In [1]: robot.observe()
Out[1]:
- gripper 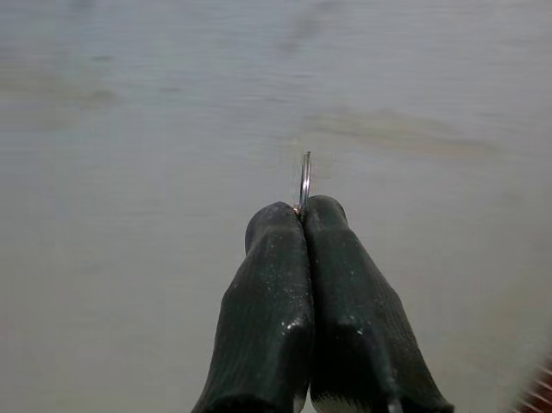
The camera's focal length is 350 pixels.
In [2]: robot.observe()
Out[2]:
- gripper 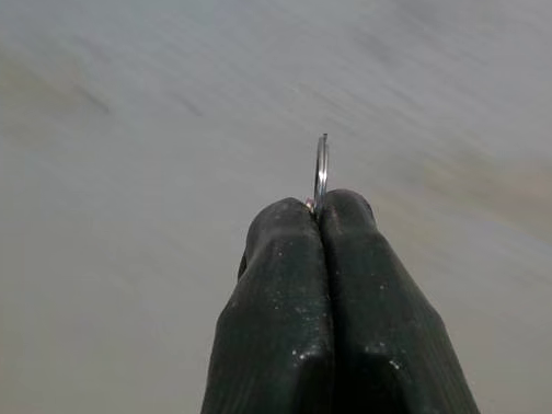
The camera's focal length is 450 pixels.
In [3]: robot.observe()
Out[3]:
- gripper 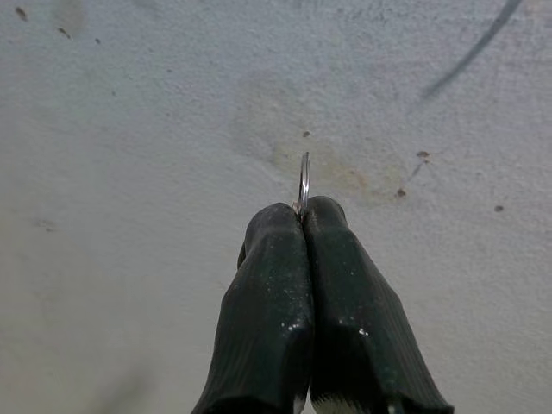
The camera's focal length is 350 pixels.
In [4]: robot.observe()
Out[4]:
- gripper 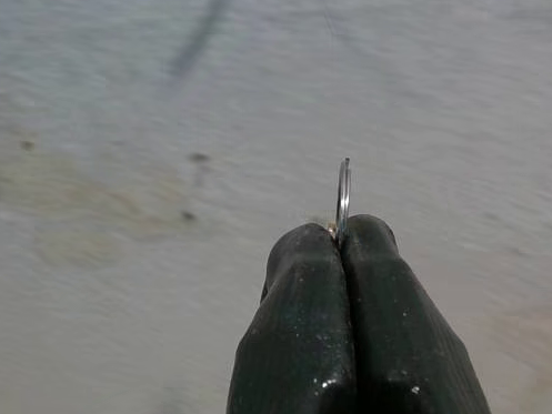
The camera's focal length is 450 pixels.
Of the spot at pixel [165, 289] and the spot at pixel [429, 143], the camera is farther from the spot at pixel [165, 289].
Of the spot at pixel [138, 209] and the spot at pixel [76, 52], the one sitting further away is the spot at pixel [138, 209].
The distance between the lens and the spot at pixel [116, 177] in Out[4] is 178 mm.
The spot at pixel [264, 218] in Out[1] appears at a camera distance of 85 mm.
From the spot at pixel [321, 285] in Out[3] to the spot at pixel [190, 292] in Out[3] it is 251 mm.
